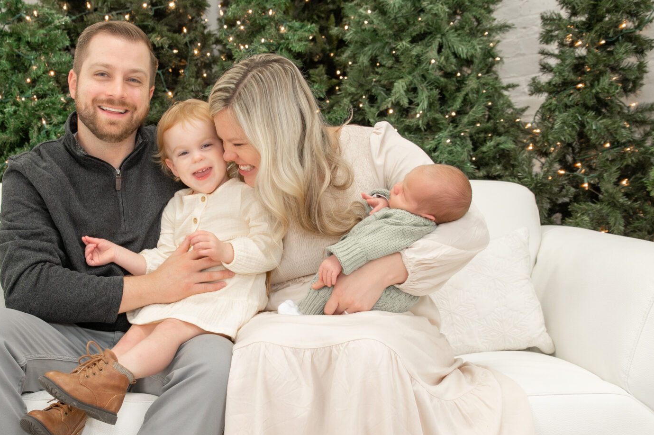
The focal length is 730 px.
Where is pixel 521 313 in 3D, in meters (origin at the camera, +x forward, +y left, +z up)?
(2.14, -0.54, -0.28)

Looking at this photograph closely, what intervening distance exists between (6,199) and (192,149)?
19.9 inches

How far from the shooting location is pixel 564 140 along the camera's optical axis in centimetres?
294

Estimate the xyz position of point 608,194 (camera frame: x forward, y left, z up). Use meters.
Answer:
(2.86, -1.02, 0.07)

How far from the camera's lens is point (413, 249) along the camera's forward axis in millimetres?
1738

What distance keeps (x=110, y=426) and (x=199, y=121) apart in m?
0.79

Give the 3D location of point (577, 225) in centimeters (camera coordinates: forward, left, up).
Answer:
(287, -92, -4)

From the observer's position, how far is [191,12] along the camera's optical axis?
143 inches

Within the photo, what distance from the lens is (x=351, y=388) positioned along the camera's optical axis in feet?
4.77

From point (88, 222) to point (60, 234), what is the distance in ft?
0.27

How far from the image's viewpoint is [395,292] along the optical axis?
1.76 m

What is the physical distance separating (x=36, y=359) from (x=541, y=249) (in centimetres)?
156

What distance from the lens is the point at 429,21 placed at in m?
2.97

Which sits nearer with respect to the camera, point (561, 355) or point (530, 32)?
point (561, 355)

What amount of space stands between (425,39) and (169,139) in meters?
1.45

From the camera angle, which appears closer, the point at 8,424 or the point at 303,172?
the point at 8,424

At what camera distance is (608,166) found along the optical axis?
9.47 feet

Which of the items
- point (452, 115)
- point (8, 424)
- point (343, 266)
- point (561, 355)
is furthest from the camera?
point (452, 115)

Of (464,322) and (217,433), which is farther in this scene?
(464,322)

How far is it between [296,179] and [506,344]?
81 cm

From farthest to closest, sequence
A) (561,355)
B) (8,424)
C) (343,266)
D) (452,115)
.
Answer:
(452,115), (561,355), (343,266), (8,424)

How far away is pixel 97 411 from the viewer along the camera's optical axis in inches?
56.0

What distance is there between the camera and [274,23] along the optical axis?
339cm
